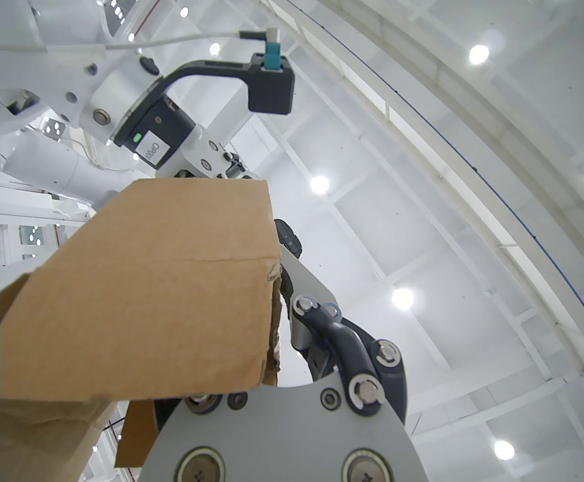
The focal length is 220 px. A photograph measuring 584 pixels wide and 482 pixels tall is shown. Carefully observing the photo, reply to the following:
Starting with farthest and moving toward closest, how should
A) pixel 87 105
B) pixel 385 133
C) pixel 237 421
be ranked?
pixel 385 133 > pixel 87 105 > pixel 237 421

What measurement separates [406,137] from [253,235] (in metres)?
5.28

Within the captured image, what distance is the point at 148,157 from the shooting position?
0.570ft

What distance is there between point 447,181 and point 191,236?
17.036ft

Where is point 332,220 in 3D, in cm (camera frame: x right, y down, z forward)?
(113.3, -59.9, 511.2)

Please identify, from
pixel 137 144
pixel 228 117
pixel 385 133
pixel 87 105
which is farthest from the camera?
pixel 228 117

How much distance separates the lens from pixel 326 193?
528.0cm

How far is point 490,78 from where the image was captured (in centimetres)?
322.2

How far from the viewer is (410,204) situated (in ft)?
14.81

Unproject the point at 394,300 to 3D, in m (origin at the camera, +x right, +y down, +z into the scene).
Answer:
(2.330, 1.131, 4.560)

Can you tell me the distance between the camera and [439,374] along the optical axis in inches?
167.38

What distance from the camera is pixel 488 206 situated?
134.19 inches

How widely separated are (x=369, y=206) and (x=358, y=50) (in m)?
3.18

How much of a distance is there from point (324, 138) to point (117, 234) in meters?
5.93

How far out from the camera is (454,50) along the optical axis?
10.995 feet

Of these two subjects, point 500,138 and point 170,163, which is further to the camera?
point 500,138

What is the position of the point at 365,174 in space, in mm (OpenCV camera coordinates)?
(1796, -1584, 4787)

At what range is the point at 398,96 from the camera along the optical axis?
12.575 ft

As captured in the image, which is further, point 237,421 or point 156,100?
point 156,100

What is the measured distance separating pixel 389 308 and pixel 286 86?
5204 mm

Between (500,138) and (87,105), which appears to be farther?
(500,138)

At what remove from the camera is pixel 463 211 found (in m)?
3.94

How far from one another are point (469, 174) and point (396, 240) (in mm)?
1715
